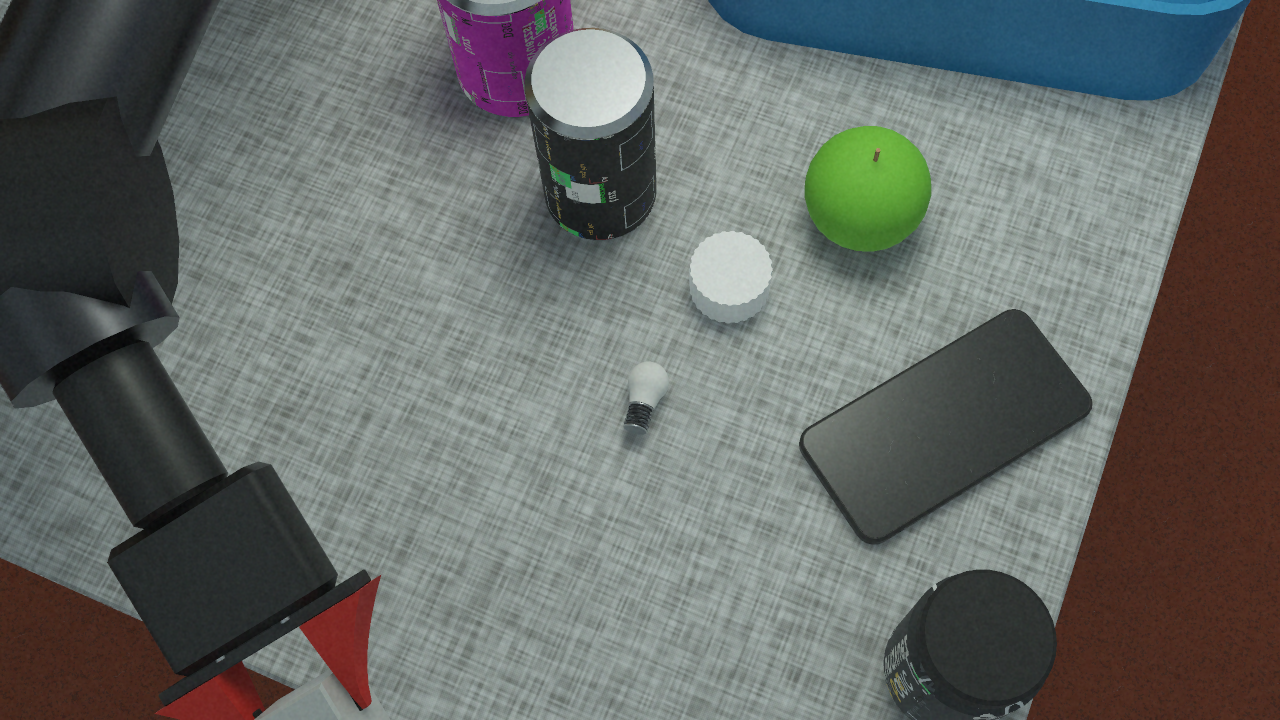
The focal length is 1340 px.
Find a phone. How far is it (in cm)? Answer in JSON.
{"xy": [944, 425], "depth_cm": 72.6}
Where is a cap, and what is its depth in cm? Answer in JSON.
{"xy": [730, 276], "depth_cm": 74.4}
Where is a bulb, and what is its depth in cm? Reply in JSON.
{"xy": [644, 395], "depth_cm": 72.6}
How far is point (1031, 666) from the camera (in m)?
0.587
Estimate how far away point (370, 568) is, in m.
0.714
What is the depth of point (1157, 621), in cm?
161.2
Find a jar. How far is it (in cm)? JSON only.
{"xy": [970, 649], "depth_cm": 59.1}
